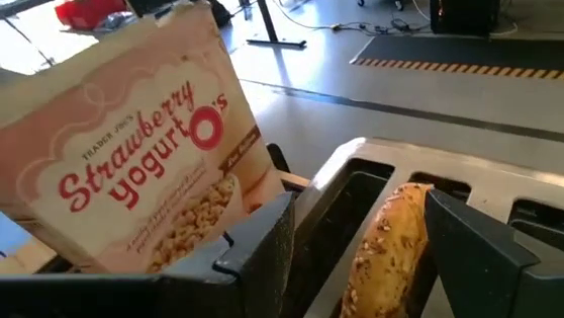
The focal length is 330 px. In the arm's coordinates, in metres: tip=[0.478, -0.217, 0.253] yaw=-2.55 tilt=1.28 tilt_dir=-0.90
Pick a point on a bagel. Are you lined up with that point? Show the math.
Bagel: at (389, 257)
Where the gripper would land if it went straight down: (385, 296)
Gap right in the picture: about 0.005 m
Gap up in the picture: about 0.015 m
Picture right, in the arm's axes = (cos(yaw), sin(yaw)) = (cos(-2.55), sin(-2.55)) = (-0.830, -0.558)
Picture up, in the arm's axes = (-sin(yaw), cos(yaw)) = (0.558, -0.830)
Move = gap right * picture right + gap up * picture up = 0.005 * (-0.830, -0.558) + 0.015 * (0.558, -0.830) = (0.004, -0.015) m
Goal = tip + move = (0.478, -0.217) + (0.004, -0.015) = (0.482, -0.232) m
Distance to move = sqrt(0.004^2 + (-0.015)^2) = 0.016 m
Lined up (within 0.02 m)? 0.016 < 0.02, so yes
